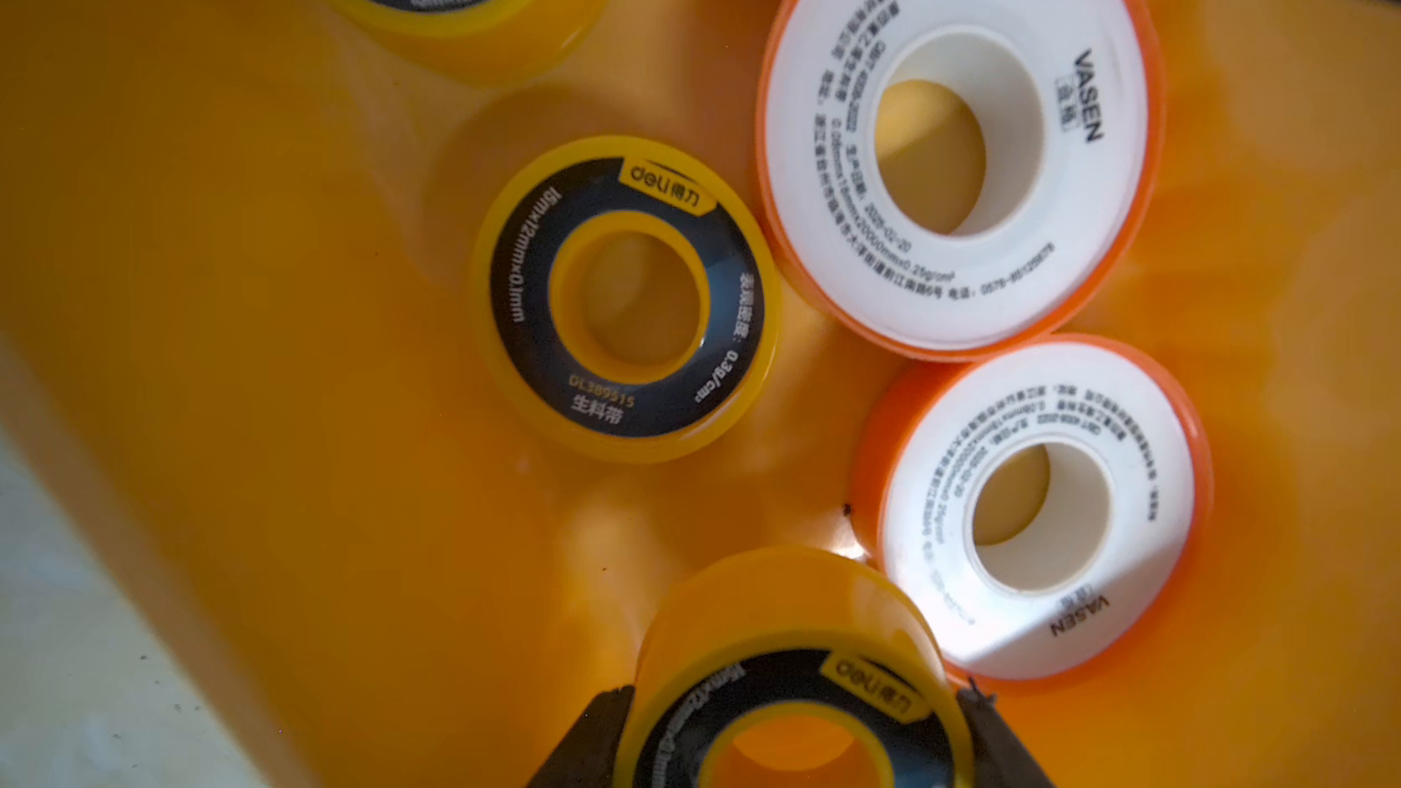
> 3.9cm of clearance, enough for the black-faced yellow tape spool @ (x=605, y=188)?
no
